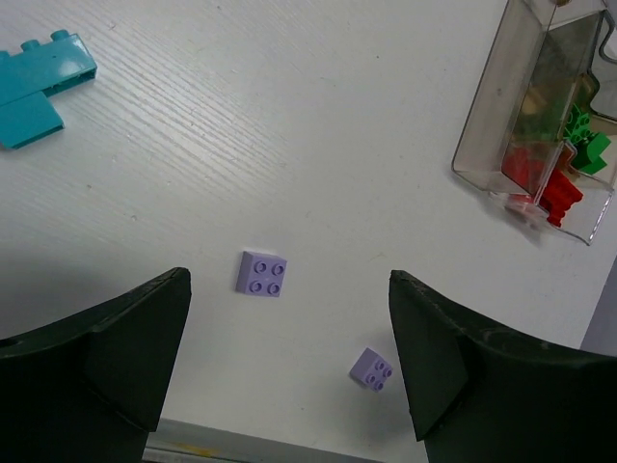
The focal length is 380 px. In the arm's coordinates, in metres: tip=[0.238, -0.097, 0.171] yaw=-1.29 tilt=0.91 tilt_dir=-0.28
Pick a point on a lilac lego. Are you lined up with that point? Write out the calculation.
Lilac lego: pixel (262, 270)
Where the gripper would land, going straight down: (175, 231)
Offset right in the image ≈ 0.061 m
Offset up in the image ≈ -0.033 m
Image right, in the arm's axes = (cos(yaw), sin(yaw)) = (cos(-1.29), sin(-1.29)) = (0.277, -0.961)
Image up, in the arm's axes = (-sin(yaw), cos(yaw)) = (0.961, 0.277)
Move = offset right · image right + offset up · image up = 0.061 · (0.277, -0.961) + (-0.033) · (0.961, 0.277) = (-0.015, -0.068) m
New position = tip + move = (0.238, -0.097) + (-0.015, -0.068) = (0.223, -0.165) m
Distance to move = √((-0.015)² + (-0.068)²) = 0.070 m
Lined up (within 0.02 m)? 0.070 ≥ 0.02, so no
